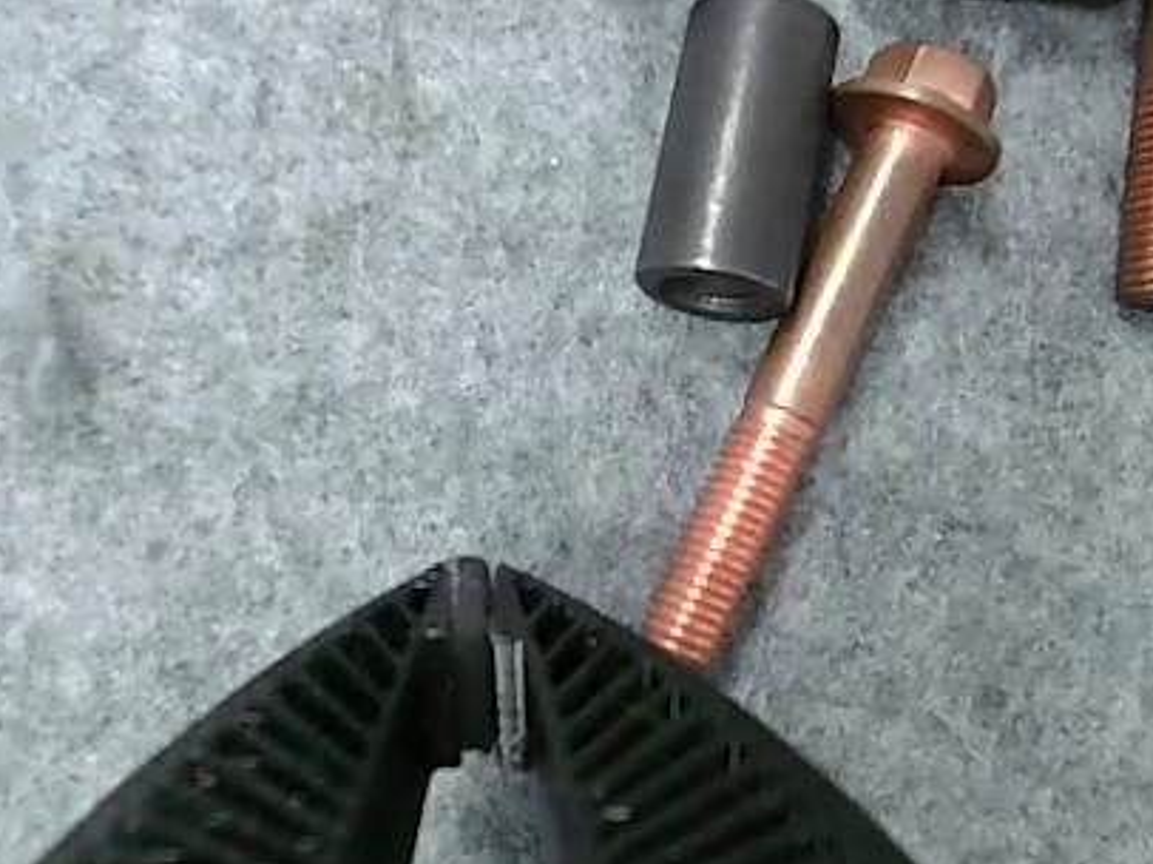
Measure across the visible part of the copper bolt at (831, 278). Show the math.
Actual size ~ 6.7 cm
Opposite edges: (653, 596), (957, 54)
Size in pixels = sqrt((957 - 653)**2 + (596 - 54)**2) = 621 px
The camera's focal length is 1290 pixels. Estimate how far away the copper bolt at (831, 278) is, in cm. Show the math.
Distance from the camera = focal length * actual size / size in pixels = 1290 * 6.7 / 621 = 13.9 cm
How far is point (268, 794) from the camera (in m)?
0.095
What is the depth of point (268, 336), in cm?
14.9
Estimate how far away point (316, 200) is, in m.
0.152
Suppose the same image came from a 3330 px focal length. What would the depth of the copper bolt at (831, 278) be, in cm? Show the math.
Distance from the camera = focal length * actual size / size in pixels = 3330 * 6.7 / 621 = 35.9 cm
